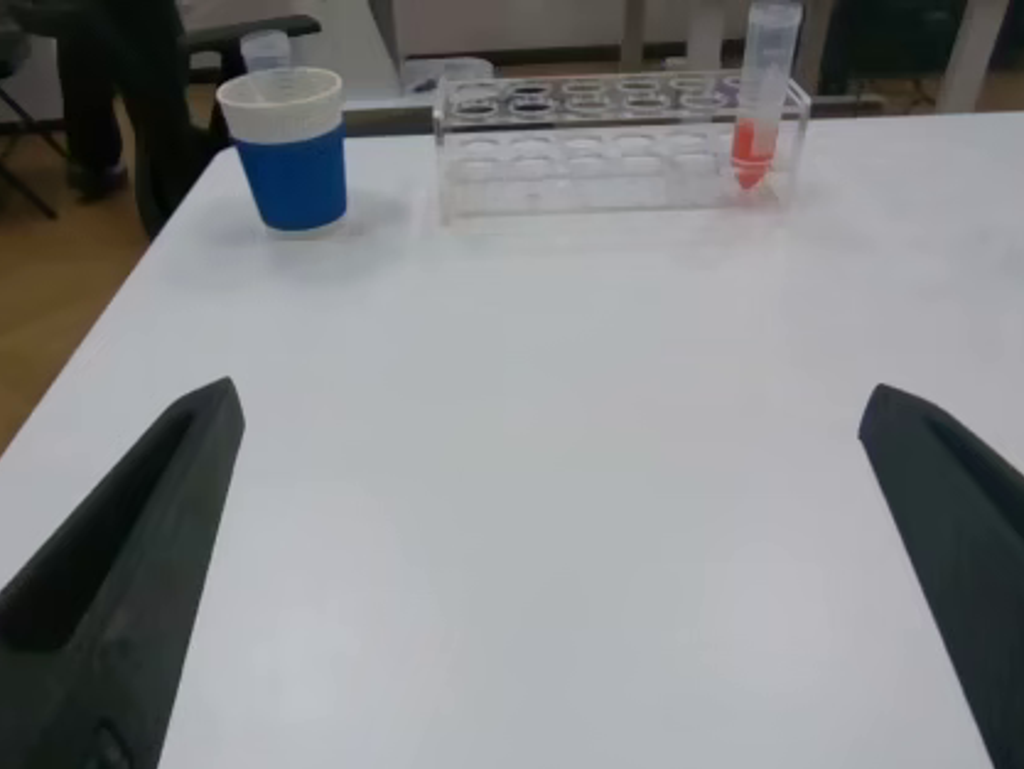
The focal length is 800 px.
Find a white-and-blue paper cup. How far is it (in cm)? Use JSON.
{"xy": [283, 106], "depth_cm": 46.5}
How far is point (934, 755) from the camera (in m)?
0.246
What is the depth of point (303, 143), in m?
0.486
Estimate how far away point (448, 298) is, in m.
0.466
